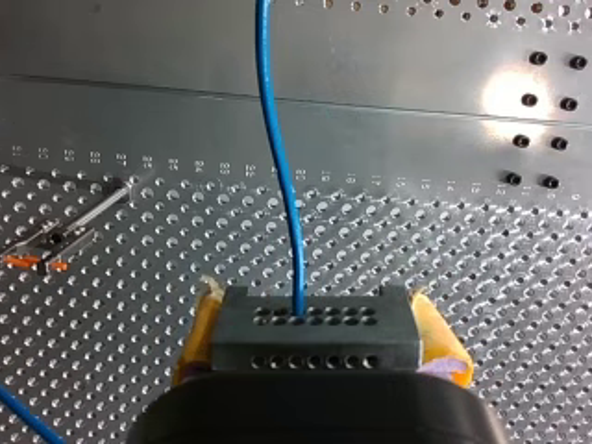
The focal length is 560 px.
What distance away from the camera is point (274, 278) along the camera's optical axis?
1.526 feet

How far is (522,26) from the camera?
0.408m

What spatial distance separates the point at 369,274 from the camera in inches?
18.24

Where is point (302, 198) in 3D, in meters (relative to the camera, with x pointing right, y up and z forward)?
(0.005, 0.018, 0.445)

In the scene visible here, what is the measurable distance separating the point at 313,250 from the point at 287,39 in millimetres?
165

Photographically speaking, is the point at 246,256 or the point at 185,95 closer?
the point at 185,95

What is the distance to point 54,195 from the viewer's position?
1.460ft

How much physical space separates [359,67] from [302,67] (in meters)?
0.043

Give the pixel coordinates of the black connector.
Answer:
(319,339)

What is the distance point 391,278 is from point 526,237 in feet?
0.375

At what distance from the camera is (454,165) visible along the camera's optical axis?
437 millimetres

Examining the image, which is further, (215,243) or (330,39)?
(215,243)

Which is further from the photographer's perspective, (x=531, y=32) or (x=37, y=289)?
(x=37, y=289)

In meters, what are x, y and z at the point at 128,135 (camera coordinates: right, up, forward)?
(-0.128, 0.066, 0.432)

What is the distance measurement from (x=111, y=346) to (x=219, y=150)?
0.647 feet

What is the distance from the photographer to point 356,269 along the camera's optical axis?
46.3 cm

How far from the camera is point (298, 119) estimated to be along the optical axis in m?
0.427

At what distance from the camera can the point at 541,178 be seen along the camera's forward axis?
43.9cm
